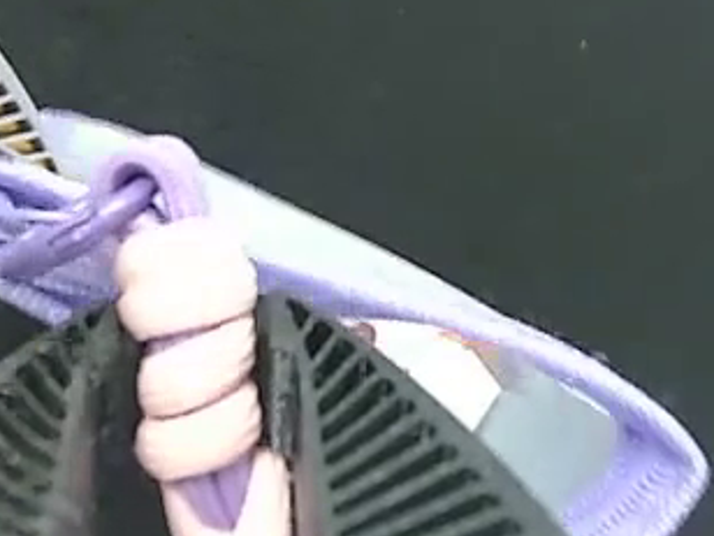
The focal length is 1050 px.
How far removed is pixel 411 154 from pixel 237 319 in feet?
0.886

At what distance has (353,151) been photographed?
381mm

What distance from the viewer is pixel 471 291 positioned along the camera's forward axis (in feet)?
1.242

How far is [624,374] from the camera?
1.284 ft

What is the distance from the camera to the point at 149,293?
12.2 centimetres

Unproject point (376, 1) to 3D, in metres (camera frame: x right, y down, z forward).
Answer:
(0.008, -0.105, 0.410)

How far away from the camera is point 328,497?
0.098 meters

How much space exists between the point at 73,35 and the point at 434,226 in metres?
0.145

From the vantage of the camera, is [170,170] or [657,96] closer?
[170,170]

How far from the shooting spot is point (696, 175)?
0.440m

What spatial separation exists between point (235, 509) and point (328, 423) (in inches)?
1.00

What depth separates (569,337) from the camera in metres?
0.387

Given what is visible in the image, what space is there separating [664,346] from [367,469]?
32.1cm

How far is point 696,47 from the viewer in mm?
468

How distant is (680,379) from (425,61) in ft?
0.488

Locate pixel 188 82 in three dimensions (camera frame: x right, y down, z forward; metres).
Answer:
(-0.059, -0.065, 0.365)

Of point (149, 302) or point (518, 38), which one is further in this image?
point (518, 38)

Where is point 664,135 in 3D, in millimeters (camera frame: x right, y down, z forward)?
(125, -55, 441)

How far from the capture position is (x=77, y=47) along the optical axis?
1.156 ft
